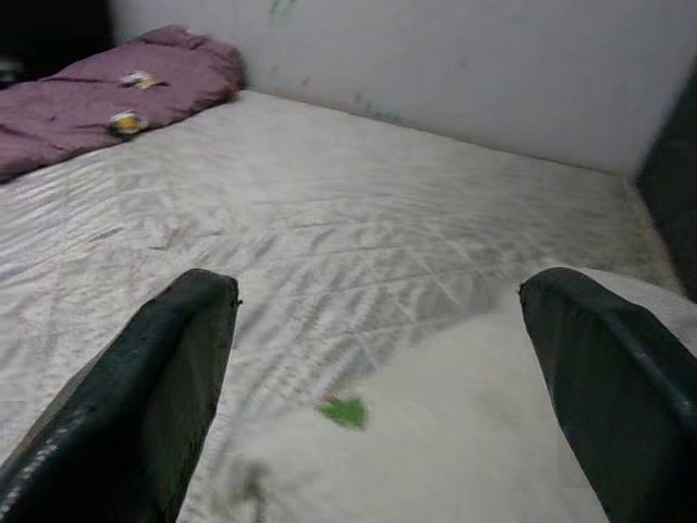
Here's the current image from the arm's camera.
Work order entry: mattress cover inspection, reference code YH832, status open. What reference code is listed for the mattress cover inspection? The reference code listed is YH832.
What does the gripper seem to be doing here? Moving over a bed or mattress
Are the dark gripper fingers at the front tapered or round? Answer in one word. Tapered
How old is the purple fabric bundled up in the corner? The photo can't show how old the purple fabric is.
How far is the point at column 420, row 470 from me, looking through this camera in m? 0.316 m
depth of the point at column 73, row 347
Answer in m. 0.544 m
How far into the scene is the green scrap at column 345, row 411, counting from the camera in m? 0.370 m
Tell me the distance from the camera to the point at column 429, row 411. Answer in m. 0.357 m
